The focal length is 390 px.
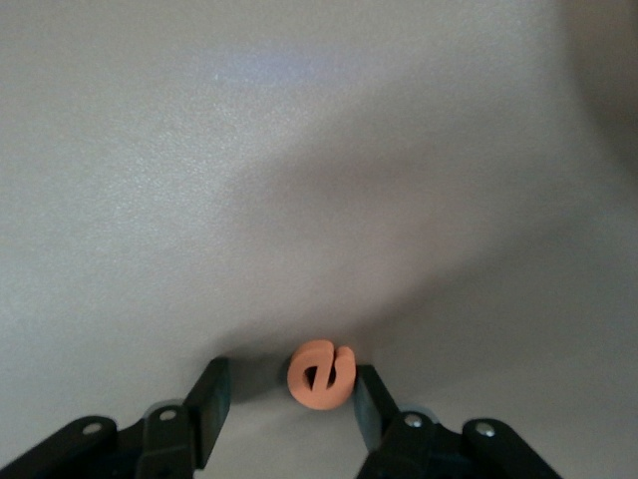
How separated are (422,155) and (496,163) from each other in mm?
26

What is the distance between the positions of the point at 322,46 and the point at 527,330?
0.126m

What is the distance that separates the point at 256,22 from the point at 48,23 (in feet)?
0.239

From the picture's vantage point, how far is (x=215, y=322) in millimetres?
150

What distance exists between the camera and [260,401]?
0.156m

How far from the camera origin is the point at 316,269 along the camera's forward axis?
5.65 inches

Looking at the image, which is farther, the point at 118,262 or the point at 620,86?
the point at 118,262

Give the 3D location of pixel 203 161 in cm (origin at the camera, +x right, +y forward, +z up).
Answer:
(-4.2, 13.8, 2.9)

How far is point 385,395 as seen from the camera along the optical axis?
0.420 ft

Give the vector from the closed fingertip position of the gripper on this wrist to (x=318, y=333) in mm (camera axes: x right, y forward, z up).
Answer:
(10, -15, 24)

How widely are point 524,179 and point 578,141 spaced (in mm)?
21

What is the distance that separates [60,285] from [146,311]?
3.6cm

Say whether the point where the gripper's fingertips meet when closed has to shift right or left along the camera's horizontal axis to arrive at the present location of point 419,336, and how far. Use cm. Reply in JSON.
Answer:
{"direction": "right", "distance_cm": 4.8}

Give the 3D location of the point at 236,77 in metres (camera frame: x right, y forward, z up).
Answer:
(-0.029, 0.132, 0.056)

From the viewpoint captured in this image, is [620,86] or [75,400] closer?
[620,86]

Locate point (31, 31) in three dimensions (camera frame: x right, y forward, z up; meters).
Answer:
(-0.101, 0.133, 0.073)

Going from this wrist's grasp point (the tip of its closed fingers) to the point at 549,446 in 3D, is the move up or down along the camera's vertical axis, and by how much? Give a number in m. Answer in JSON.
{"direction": "down", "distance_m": 0.022}

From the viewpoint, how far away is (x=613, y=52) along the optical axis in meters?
0.123

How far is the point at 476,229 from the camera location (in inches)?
5.41

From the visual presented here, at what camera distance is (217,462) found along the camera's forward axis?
162mm

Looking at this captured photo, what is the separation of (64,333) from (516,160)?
185 millimetres

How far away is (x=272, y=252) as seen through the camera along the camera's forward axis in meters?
0.143

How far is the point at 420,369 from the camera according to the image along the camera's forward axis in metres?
0.149

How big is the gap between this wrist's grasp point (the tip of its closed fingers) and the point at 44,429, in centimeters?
11.0
